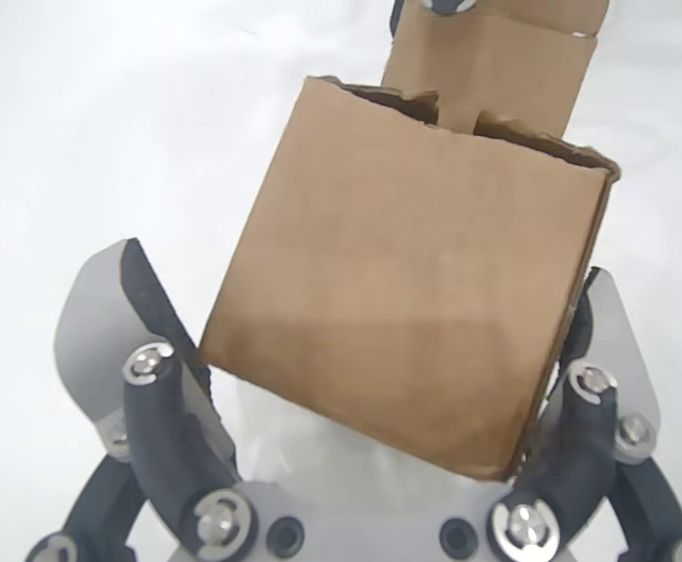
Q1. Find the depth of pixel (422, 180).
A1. 0.103 m

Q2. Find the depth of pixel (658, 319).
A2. 0.169 m

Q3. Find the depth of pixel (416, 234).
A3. 0.102 m

